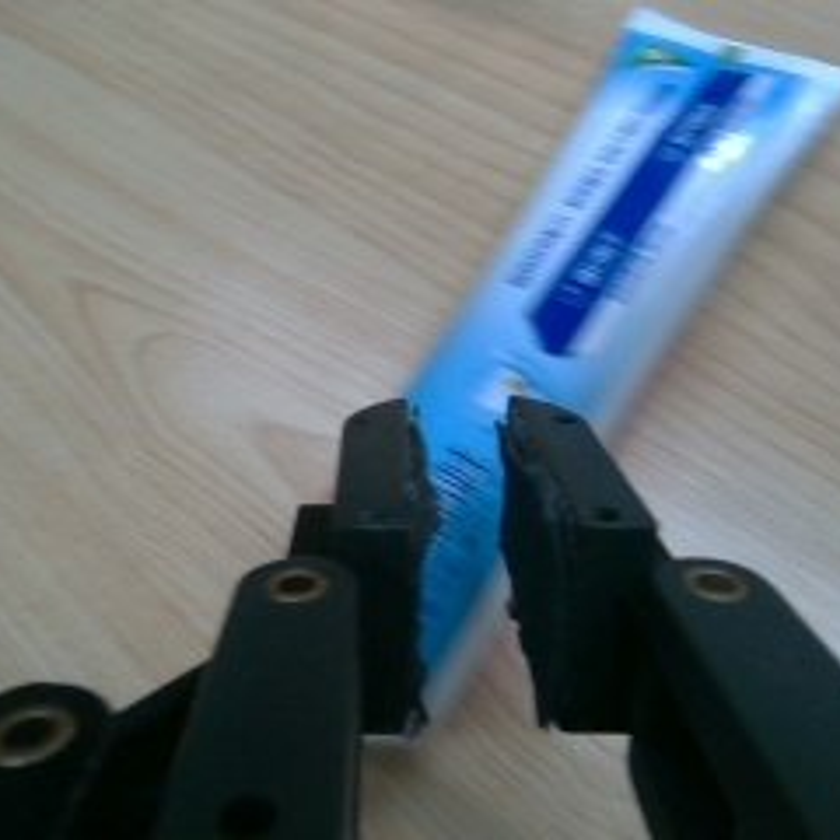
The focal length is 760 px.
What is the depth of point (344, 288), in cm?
19.3
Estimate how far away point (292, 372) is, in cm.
18.4
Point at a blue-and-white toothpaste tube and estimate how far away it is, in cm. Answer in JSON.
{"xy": [708, 113], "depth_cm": 17.6}
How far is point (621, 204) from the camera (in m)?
0.157
